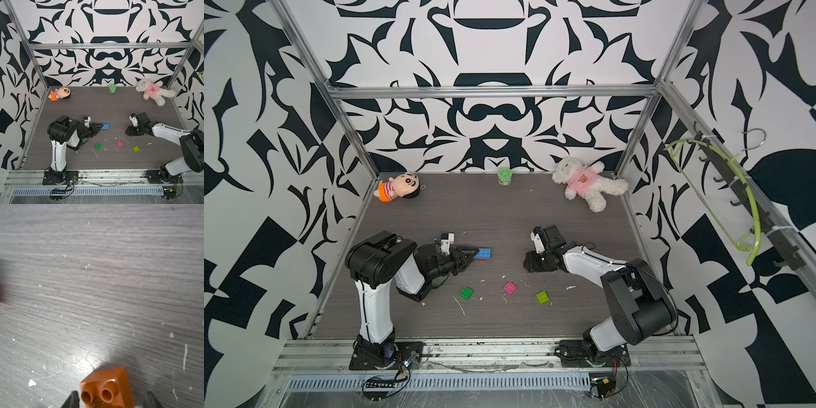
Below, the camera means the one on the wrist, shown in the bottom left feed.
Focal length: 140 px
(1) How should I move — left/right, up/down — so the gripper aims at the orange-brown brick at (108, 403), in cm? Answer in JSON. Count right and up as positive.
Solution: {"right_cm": -0.5, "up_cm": -0.1}
